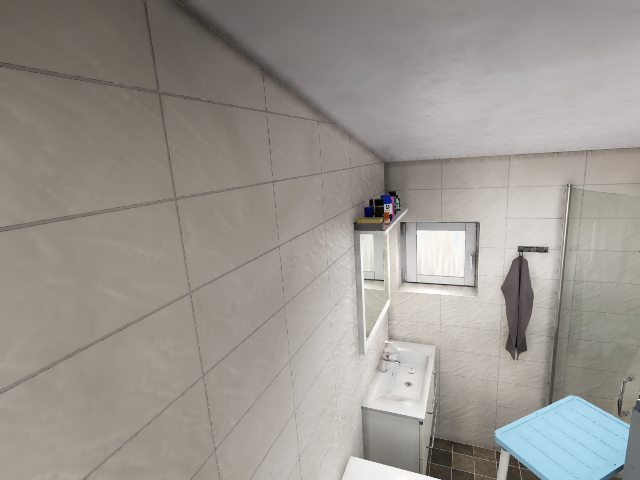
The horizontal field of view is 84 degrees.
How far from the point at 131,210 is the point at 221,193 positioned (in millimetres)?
253

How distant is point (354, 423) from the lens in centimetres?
196.8

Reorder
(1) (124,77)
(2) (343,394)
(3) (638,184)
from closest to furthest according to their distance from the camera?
(1) (124,77) < (2) (343,394) < (3) (638,184)

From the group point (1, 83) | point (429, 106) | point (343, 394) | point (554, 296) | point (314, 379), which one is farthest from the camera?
point (554, 296)

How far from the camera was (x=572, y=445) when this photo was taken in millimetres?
1332

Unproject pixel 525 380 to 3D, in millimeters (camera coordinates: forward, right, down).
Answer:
(2502, 1443, 986)

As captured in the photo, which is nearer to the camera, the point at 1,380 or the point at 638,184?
the point at 1,380

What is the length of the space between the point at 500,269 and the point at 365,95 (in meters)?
1.725

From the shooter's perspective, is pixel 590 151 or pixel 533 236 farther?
pixel 533 236

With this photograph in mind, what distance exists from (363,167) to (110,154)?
1572mm

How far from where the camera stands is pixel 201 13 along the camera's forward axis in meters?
0.749

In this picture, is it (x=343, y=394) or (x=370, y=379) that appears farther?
(x=370, y=379)

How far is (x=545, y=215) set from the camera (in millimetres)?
2221

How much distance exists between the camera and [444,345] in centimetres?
266.2

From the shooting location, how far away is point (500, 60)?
95.2 centimetres

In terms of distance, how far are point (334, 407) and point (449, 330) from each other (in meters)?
1.319

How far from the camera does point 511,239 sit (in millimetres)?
2325

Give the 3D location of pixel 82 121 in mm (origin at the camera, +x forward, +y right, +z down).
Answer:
(538, -358, -179)

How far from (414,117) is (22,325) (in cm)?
140.5

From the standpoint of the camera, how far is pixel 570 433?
1.388 metres

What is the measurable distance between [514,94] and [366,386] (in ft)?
5.755

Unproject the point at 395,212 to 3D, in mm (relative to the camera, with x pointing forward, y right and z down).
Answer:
(2217, 470, -171)

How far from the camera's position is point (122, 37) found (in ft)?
1.957
